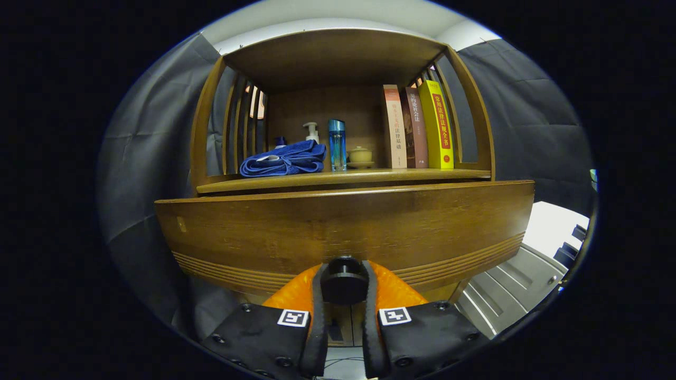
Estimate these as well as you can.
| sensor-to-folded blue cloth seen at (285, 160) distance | 13.4 in |
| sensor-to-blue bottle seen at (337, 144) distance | 21.1 in |
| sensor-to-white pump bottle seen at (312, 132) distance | 21.7 in |
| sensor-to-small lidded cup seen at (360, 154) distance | 20.1 in |
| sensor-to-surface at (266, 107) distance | 21.5 in |
